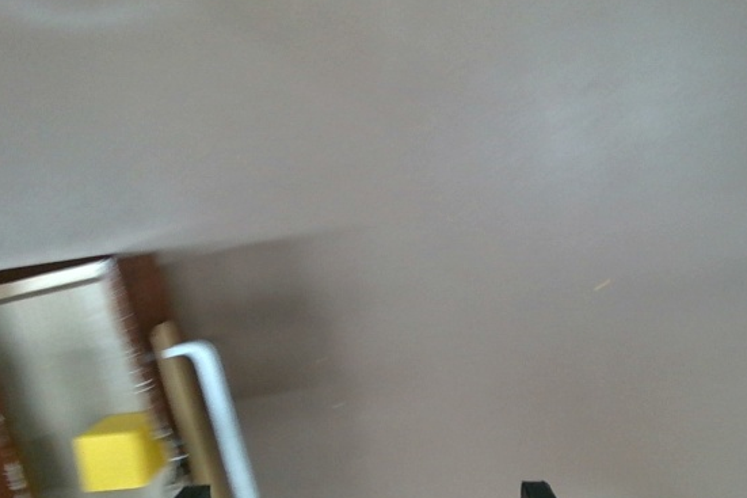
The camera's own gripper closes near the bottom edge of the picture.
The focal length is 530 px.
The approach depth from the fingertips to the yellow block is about 0.26 metres.
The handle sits 0.31 metres from the gripper's fingertips.
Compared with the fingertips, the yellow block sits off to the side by 0.22 metres left.
